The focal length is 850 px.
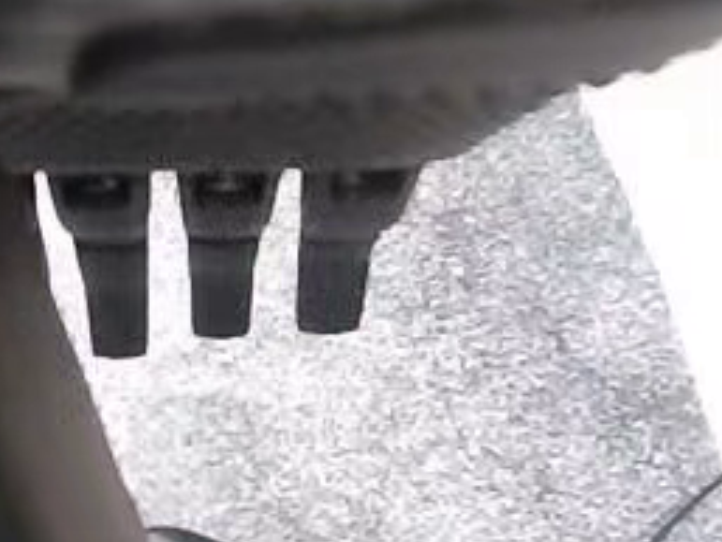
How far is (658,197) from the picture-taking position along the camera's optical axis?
0.67 m

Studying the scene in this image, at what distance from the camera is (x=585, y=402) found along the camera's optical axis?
24.02 inches

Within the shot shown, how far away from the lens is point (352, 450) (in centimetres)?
57.9

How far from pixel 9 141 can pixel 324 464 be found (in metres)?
0.53

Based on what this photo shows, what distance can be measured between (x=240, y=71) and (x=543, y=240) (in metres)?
0.61

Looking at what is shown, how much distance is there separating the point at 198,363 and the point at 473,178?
0.24m

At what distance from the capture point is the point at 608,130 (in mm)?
689

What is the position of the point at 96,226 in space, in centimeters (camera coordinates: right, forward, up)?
(-4.0, 12.8, 0.8)

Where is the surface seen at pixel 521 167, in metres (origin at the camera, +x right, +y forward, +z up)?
(0.107, 0.671, 0.070)

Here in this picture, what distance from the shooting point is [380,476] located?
0.57m

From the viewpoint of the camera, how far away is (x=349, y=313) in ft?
0.46

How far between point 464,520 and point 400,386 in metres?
0.10

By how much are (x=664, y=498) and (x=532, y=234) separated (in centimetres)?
19.5

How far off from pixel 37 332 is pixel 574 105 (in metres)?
0.66

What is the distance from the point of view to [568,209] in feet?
2.17

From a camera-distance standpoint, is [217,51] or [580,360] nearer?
[217,51]

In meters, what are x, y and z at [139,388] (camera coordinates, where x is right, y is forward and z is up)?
(-0.151, 0.572, -0.079)

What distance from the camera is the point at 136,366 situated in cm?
57.8

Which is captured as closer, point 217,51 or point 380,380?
point 217,51

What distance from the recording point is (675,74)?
0.71 m
